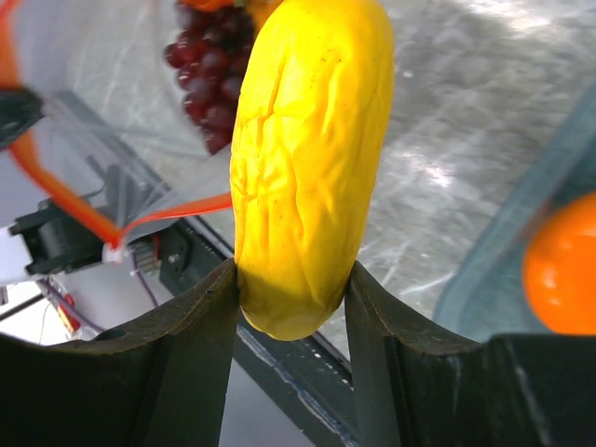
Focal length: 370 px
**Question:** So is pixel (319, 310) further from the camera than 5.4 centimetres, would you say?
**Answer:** Yes.

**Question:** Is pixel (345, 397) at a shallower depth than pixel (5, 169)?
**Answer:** Yes.

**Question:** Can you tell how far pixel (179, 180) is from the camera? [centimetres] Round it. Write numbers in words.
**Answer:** Forty-six centimetres.

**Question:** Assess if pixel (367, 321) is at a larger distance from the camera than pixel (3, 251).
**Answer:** No.

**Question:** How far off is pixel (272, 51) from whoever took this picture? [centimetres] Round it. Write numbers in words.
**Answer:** Nine centimetres.

